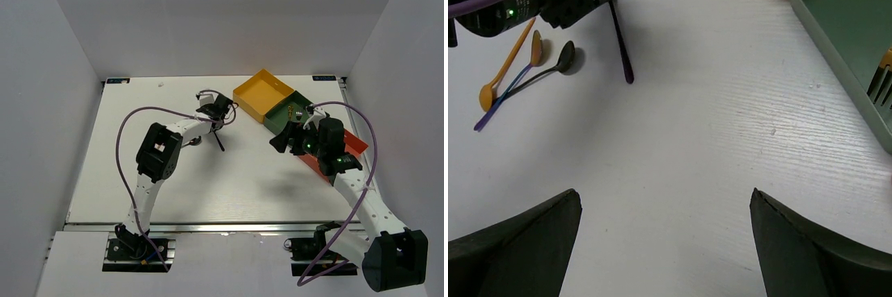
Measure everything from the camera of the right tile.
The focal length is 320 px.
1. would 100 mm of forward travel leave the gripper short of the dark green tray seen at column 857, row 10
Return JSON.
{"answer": true}
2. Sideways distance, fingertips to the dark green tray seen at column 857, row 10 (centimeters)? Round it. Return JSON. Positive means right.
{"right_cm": 16}
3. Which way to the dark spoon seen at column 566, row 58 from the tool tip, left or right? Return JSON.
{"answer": "left"}
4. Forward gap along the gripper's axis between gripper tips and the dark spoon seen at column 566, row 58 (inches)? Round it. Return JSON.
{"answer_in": 11}
